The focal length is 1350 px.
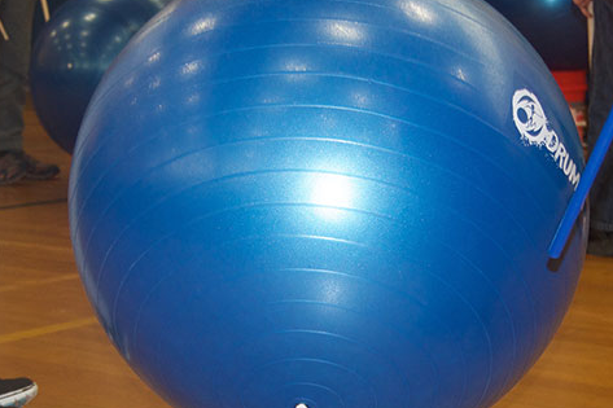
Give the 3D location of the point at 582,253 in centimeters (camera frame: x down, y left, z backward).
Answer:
(8, -44, -216)

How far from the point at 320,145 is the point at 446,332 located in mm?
316

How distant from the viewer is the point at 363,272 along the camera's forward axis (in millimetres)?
1822

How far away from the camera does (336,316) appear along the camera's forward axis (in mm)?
1833

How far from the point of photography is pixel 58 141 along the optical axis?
20.8 ft

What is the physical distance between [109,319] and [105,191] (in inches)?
8.0

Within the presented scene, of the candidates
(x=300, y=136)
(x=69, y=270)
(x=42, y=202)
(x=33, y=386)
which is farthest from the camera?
(x=42, y=202)

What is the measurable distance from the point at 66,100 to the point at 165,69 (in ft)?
13.5

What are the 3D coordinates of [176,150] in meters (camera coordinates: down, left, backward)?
(-0.07, 0.18, -1.89)

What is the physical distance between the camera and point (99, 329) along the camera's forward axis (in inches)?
139

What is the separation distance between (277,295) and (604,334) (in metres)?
1.73

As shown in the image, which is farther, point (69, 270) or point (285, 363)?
point (69, 270)

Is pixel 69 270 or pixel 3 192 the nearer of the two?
pixel 69 270

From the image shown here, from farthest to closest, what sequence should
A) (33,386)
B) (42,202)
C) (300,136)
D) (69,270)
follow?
(42,202) → (69,270) → (33,386) → (300,136)

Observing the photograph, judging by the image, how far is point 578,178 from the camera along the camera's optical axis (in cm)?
210

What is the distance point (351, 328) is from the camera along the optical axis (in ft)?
6.04

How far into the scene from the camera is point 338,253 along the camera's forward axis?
71.4 inches

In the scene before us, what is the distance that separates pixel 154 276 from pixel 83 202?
218 millimetres

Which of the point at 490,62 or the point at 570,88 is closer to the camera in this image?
the point at 490,62

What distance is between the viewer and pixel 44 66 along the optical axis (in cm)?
603

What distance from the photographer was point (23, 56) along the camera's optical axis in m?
6.27

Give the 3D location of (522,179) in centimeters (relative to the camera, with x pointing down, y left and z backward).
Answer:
(-3, -31, -192)

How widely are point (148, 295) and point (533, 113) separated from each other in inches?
24.4
